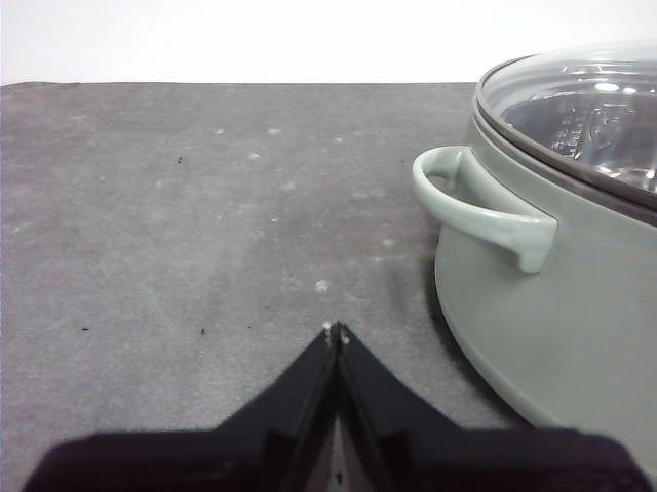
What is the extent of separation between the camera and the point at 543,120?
0.293m

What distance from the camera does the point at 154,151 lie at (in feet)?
1.664

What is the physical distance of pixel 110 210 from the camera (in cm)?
40.4

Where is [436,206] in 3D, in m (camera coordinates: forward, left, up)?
(0.182, -0.039, 0.016)

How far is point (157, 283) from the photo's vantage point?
32.4cm

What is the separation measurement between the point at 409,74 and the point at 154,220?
511 millimetres

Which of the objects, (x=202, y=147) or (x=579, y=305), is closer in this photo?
(x=579, y=305)

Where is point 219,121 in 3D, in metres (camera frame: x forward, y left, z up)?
(0.584, 0.146, 0.157)

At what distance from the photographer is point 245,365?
26.6 centimetres

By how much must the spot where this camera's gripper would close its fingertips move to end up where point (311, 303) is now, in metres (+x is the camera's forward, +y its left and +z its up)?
(0.177, 0.016, -0.011)

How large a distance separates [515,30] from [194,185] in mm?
564

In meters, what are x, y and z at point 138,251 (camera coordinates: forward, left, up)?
(0.354, 0.150, -0.004)

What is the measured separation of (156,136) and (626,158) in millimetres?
466

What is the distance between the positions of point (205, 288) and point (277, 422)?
25.3 cm

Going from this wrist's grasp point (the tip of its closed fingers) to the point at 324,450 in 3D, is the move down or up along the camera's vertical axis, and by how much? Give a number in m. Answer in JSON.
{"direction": "down", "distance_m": 0.020}

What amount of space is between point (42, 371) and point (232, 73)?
0.574 meters

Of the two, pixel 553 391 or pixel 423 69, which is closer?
pixel 553 391

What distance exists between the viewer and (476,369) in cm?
24.0

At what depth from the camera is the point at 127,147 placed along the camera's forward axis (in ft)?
1.695

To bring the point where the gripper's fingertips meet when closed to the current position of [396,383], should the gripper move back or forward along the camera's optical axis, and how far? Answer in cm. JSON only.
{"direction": "back", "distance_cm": 3.8}

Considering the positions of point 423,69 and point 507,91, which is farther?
point 423,69

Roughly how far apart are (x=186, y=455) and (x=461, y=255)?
0.647 ft

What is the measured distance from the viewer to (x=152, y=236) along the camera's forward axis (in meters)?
0.372

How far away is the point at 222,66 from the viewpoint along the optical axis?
71.7cm

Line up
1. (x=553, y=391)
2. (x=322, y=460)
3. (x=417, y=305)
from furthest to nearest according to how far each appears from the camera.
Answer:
1. (x=417, y=305)
2. (x=553, y=391)
3. (x=322, y=460)

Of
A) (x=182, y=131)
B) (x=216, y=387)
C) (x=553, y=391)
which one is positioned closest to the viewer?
(x=553, y=391)

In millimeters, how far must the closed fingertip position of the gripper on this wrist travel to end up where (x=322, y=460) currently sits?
36
